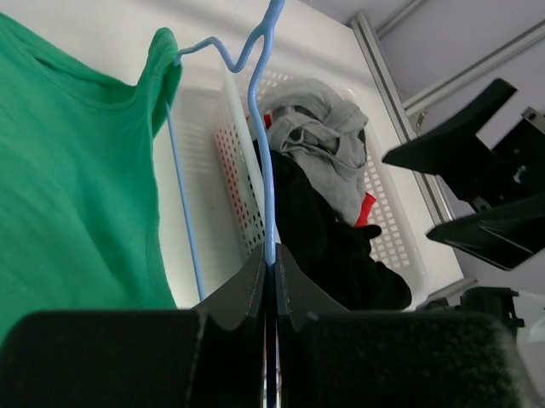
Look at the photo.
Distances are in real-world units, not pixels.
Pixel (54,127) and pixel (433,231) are 35.5 centimeters apart.
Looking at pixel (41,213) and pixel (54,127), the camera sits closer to pixel (41,213).
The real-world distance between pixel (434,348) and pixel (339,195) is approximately 38.9 centimeters.
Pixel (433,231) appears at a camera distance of 25.0 centimeters.
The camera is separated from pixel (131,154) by 35.1 centimeters.
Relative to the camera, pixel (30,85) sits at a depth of 31.9 centimeters.
